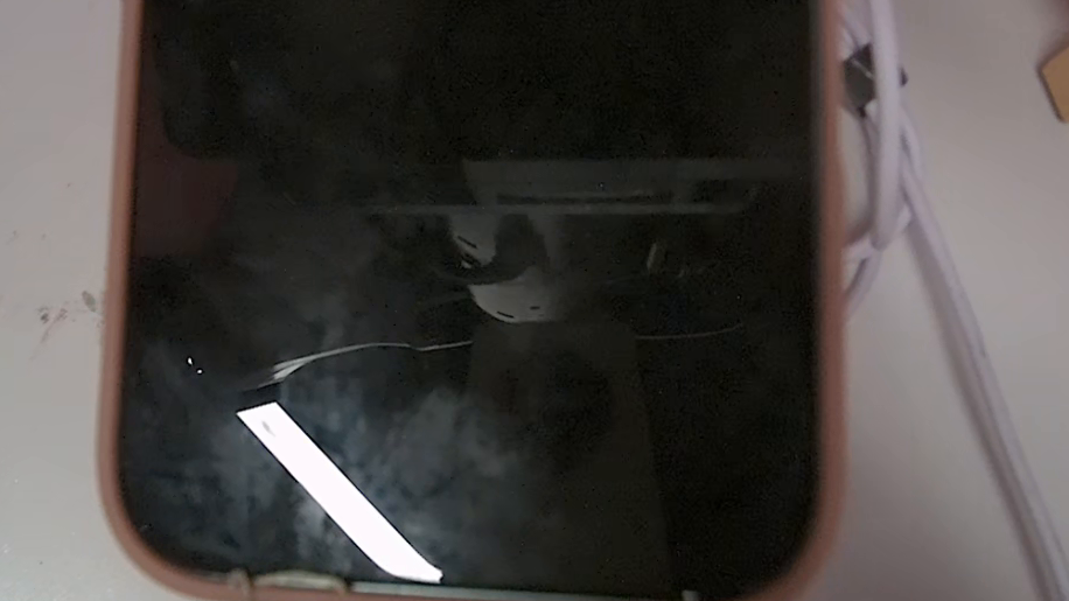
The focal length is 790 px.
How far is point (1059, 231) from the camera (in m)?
0.232
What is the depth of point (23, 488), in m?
0.182
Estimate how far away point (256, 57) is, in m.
0.083
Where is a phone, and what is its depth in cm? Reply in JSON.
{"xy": [474, 308], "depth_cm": 7.8}
